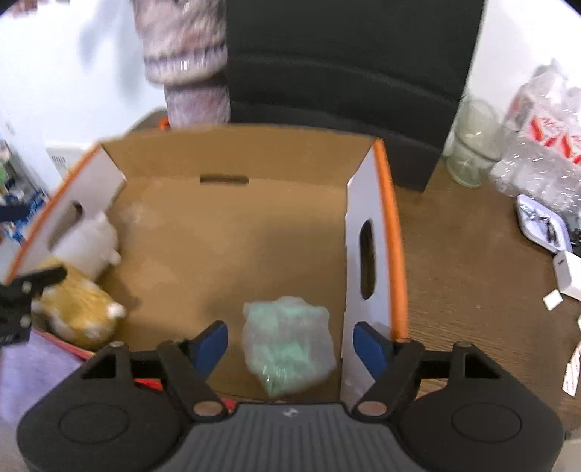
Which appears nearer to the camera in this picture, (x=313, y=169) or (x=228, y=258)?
(x=228, y=258)

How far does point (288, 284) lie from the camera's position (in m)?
0.236

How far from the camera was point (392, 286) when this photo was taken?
0.160m

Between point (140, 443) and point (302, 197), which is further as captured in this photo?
point (302, 197)

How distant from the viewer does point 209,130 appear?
265 millimetres

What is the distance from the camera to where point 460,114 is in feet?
0.962

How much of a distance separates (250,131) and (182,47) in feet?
0.508

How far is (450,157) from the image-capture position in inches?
13.33

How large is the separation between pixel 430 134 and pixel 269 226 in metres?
0.196

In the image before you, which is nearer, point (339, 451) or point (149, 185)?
point (339, 451)

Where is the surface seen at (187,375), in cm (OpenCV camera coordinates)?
(-2.9, 3.8, 6.7)

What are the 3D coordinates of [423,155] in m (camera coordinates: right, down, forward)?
(0.148, -0.093, 0.278)

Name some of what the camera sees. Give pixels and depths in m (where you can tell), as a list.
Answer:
- purple vase (189, 53): 0.273 m
- crinkly green-tinted plastic packet (287, 343)
- open cardboard box (231, 170): 0.302 m
- white charger (573, 275)
- glass jar (475, 147)
- black paper bag (347, 57): 0.236 m

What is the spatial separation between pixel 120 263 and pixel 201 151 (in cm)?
14.7

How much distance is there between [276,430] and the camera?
46 mm

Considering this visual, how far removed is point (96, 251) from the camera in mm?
218

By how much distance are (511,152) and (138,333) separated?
0.483 meters

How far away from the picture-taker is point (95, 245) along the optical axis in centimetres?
21.7
